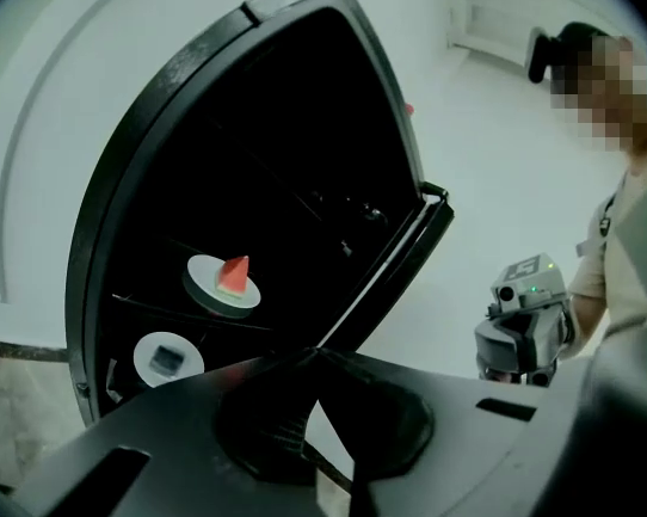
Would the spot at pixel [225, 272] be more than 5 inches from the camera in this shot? yes
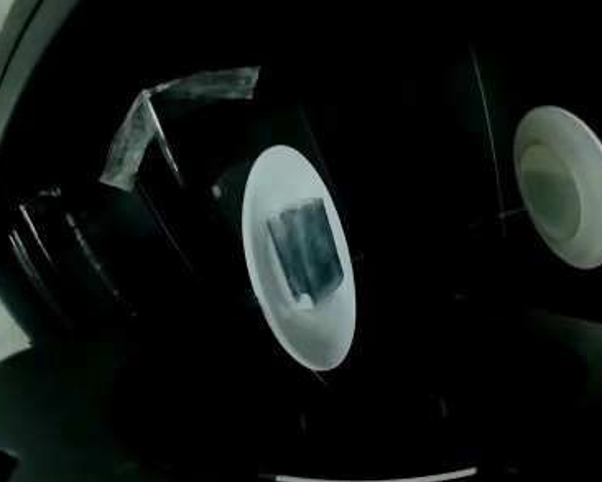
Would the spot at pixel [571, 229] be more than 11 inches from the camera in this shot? no
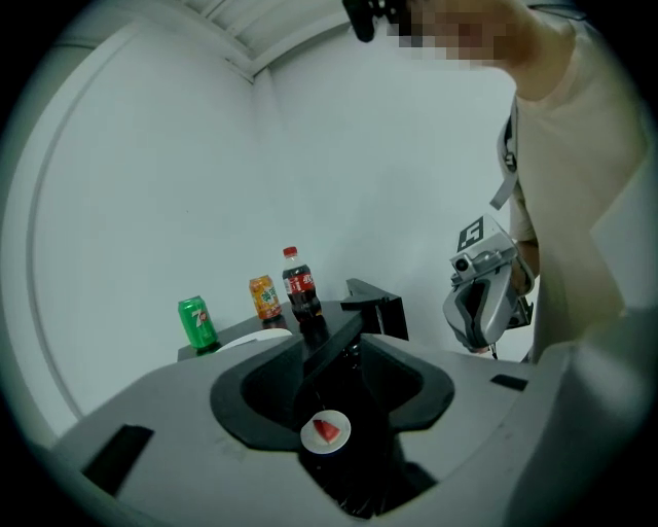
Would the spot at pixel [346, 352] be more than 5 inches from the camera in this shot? yes
